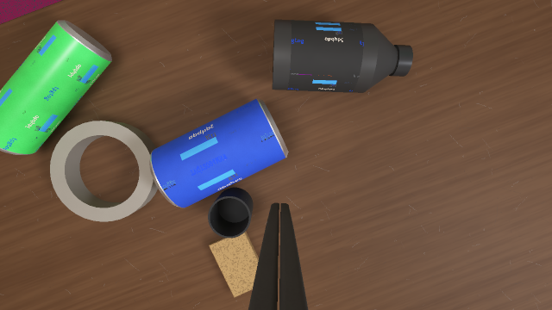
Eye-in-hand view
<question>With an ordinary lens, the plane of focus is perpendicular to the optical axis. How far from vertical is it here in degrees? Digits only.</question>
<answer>85</answer>
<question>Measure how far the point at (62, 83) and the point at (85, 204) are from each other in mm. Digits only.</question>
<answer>122</answer>
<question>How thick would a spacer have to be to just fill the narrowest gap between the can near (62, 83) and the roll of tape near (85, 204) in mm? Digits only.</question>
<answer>13</answer>
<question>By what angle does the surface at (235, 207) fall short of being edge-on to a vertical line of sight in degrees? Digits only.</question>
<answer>90</answer>
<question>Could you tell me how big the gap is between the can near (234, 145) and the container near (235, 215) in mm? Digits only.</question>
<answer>6</answer>
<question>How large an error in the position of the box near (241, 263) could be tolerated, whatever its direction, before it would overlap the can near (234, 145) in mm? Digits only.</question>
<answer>56</answer>
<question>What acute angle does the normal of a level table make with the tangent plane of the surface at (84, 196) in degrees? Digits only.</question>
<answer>1</answer>
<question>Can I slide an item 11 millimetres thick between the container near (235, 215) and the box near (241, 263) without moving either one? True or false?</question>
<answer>false</answer>
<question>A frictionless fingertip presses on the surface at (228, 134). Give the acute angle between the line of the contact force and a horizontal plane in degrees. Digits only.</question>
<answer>69</answer>
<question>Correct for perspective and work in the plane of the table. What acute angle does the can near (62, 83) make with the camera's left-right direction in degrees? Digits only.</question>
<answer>49</answer>
